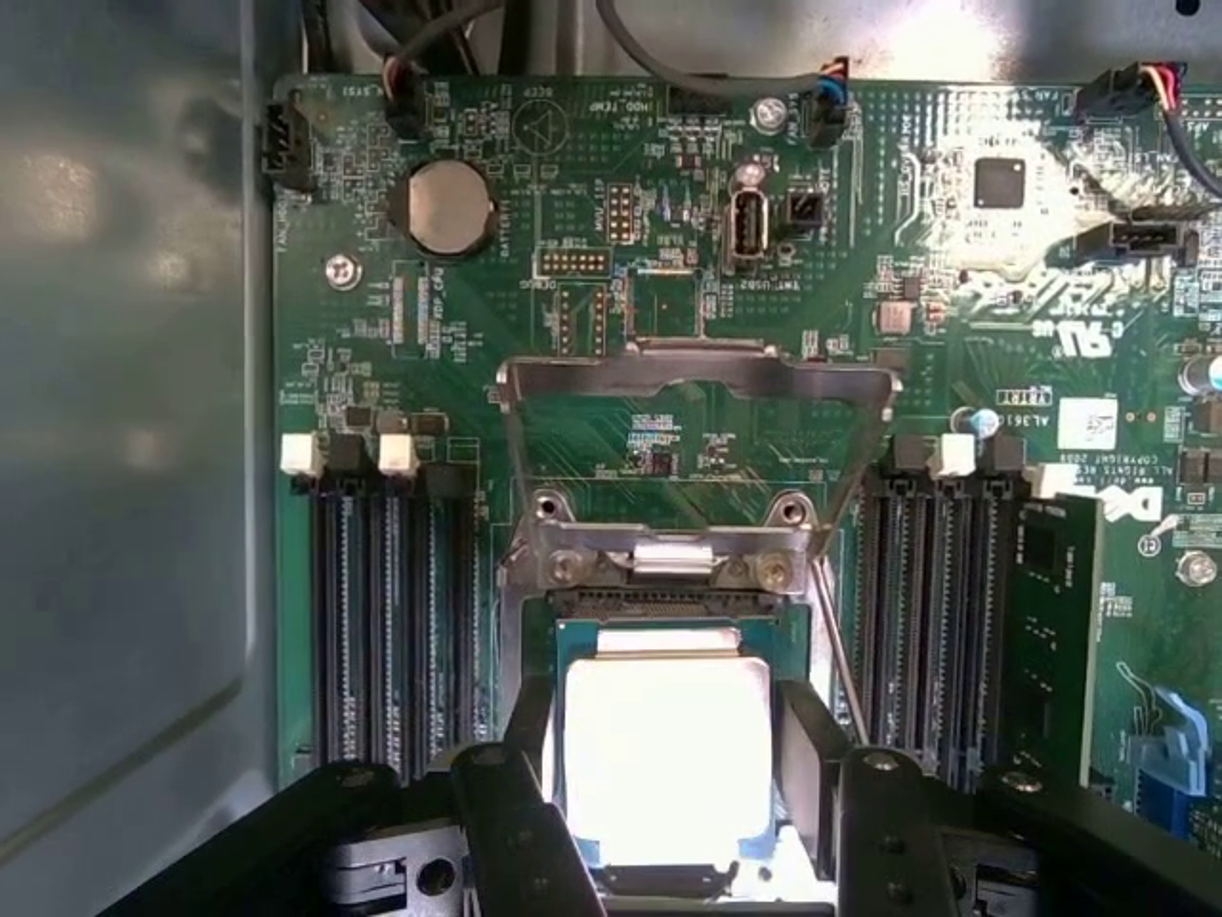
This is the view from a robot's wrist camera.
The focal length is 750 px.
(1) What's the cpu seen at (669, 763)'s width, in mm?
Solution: 38 mm
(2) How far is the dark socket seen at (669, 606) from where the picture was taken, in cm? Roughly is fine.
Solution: 17 cm
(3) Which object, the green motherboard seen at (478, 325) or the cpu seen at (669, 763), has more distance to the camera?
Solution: The green motherboard
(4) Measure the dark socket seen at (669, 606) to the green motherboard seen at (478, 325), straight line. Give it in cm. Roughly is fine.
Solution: 8 cm
